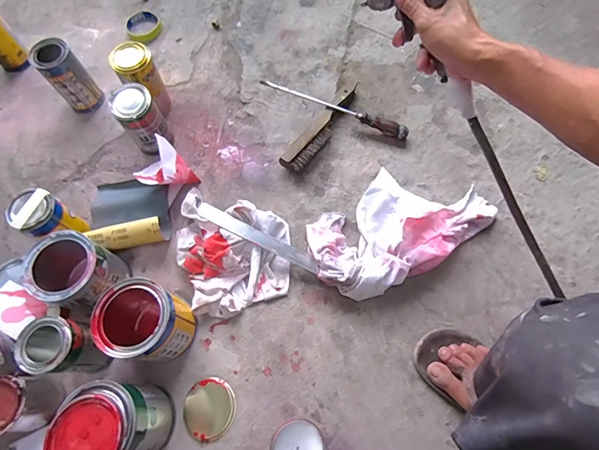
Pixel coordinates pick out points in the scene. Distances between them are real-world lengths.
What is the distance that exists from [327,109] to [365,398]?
52.5 cm

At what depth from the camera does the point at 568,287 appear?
2.098 feet

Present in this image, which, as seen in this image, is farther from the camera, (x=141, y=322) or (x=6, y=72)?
(x=6, y=72)

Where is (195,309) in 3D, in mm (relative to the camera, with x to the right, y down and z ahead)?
(-171, 138, 596)

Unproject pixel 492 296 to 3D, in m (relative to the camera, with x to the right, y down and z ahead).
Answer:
(0.337, 0.125, 0.634)

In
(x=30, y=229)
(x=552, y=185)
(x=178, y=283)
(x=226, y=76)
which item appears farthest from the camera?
(x=226, y=76)

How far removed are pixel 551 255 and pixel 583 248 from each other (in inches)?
2.23

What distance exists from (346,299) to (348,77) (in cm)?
48.0

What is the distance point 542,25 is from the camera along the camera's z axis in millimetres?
856

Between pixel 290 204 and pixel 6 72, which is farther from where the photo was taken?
pixel 6 72

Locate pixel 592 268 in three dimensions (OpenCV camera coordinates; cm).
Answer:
(52.2, 7.7, 64.9)

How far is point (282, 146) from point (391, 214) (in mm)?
255

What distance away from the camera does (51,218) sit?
0.56m

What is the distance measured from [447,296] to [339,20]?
654 mm

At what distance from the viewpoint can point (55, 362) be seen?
47.0 centimetres

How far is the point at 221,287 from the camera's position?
600 millimetres

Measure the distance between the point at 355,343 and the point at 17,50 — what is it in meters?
0.90

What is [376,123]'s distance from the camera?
0.72 m

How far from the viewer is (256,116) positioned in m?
0.76

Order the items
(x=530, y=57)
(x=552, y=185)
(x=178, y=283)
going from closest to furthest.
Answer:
(x=530, y=57) < (x=178, y=283) < (x=552, y=185)

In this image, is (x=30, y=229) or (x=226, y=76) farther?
(x=226, y=76)

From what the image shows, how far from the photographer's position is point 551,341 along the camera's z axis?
0.770 ft

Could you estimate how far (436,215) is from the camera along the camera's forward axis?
2.136 feet
